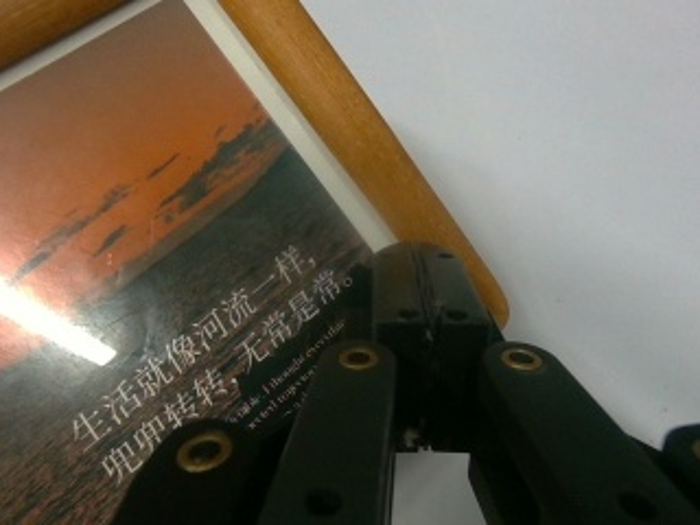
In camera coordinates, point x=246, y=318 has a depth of 90mm.
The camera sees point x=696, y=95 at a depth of 165mm.
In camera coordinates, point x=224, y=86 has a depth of 94mm.
